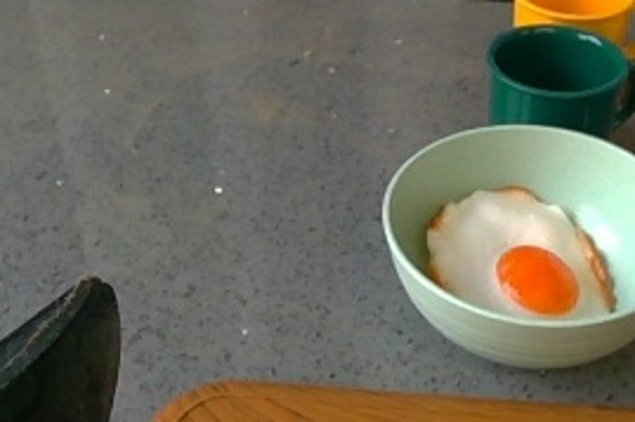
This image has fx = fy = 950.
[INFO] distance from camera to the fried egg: 0.42 m
